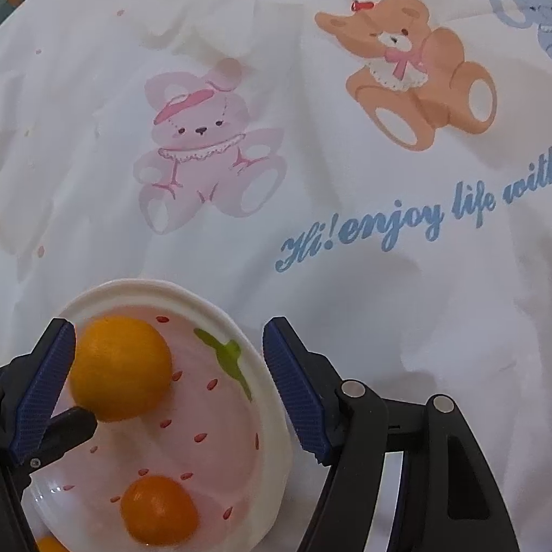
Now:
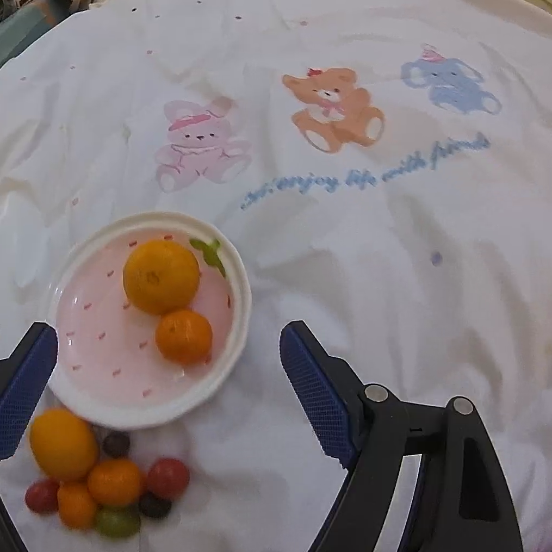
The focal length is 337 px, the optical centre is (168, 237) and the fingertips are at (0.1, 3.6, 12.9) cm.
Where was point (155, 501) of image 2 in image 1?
out of view
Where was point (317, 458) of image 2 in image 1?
out of view
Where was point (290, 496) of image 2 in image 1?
out of view
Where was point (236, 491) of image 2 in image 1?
out of view
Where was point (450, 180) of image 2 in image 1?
out of view
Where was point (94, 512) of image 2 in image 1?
out of view
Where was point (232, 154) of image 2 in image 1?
[254, 156]
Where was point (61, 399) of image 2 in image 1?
[54, 530]
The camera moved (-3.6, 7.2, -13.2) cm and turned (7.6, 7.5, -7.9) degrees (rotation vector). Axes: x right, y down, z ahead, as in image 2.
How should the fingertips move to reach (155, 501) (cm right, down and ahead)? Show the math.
Match in image 1: out of view, so can't triangulate
Depth ≈ 18.2 cm
Right of the camera ≈ -0.9 cm
Down from the camera ≈ 18.5 cm
Offset = (right, down, depth) - fingertips = (-0.9, 18.5, 18.2) - (0.1, 3.6, 12.9) = (-1.0, 14.9, 5.3) cm
Between the fingers? no
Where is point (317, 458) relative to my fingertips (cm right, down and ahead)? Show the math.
Match in image 1: out of view, so can't triangulate
Depth ≈ 16.4 cm
Right of the camera ≈ 9.5 cm
Down from the camera ≈ 14.1 cm
Offset = (right, down, depth) - fingertips = (9.5, 14.1, 16.4) - (0.1, 3.6, 12.9) = (9.4, 10.5, 3.5) cm
Between the fingers? no
